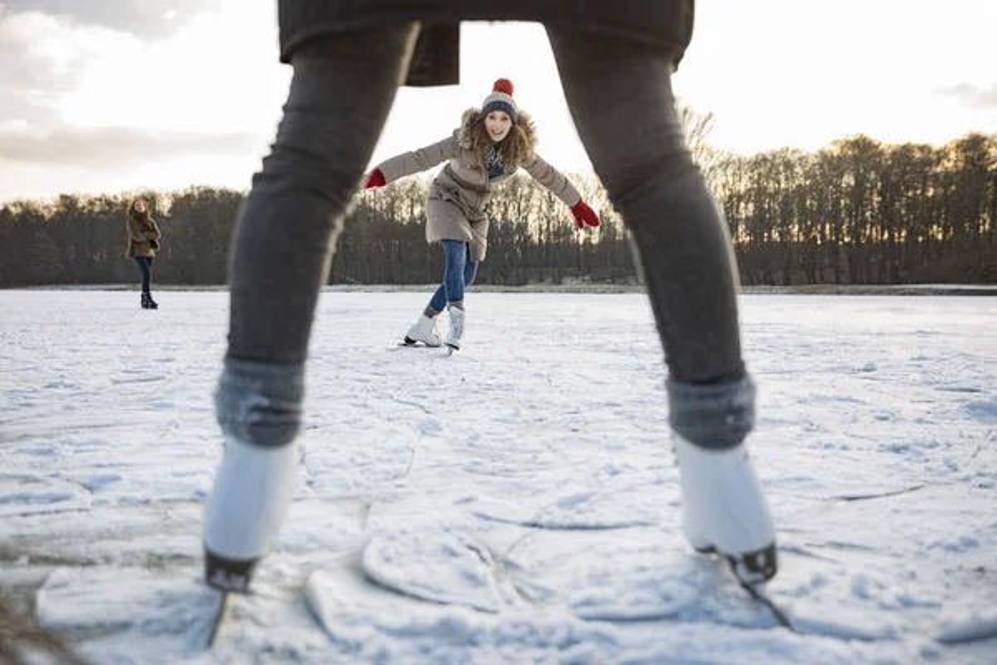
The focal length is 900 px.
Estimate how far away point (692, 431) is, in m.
1.334
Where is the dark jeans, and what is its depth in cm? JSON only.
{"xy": [617, 157], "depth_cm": 138.8}
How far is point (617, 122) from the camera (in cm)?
138.0
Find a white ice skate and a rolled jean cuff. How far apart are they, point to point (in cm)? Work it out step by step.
White ice skate: pixel (246, 511), depth ≈ 131.3 cm
Rolled jean cuff: pixel (260, 401), depth ≈ 129.7 cm
Gap in the image plane ≈ 16.3 cm
Depth gap = 131.3 − 129.7 = 1.6 cm
Total distance = √(gap in the image plane² + depth gap²) = √(16.3² + 1.6²) = 16.4 cm
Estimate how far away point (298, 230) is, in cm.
132.4
